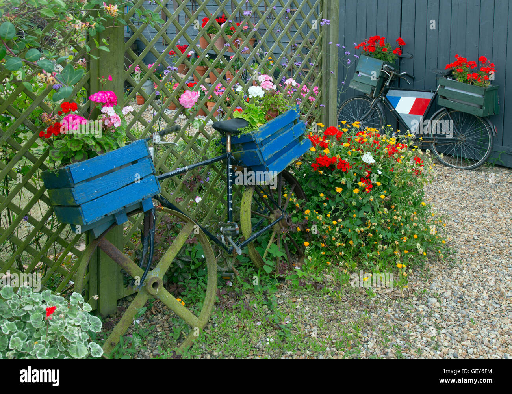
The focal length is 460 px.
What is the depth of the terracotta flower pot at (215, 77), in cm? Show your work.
Endpoints: (221, 68), (211, 83)
True size: about 30.5 cm
Size in the image = sqrt((221 - 211)^2 + (83 - 68)^2) = 18 px
Depth = focal length * true size / size in the image = 460 * 30.5 / 18 = 779.4 cm
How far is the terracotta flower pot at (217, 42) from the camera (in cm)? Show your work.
Endpoints: (210, 34), (220, 50)
True size: about 29.9 cm
Size in the image = sqrt((220 - 210)^2 + (50 - 34)^2) = 19 px
Depth = focal length * true size / size in the image = 460 * 29.9 / 19 = 723.9 cm
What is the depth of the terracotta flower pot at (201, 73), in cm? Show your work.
Endpoints: (203, 66), (195, 81)
True size: about 29.1 cm
Size in the image = sqrt((203 - 195)^2 + (81 - 66)^2) = 17 px
Depth = focal length * true size / size in the image = 460 * 29.1 / 17 = 787.4 cm
